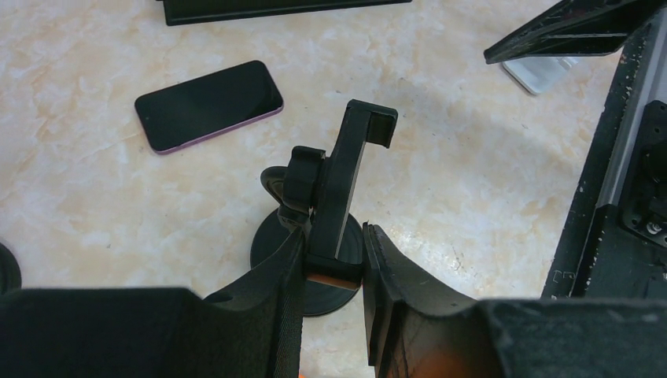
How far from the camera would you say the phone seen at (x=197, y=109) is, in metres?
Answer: 0.363
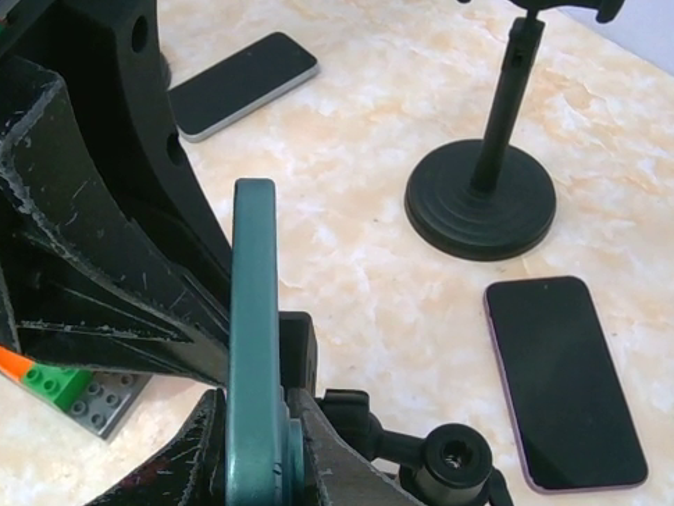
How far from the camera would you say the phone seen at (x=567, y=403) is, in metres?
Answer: 0.378
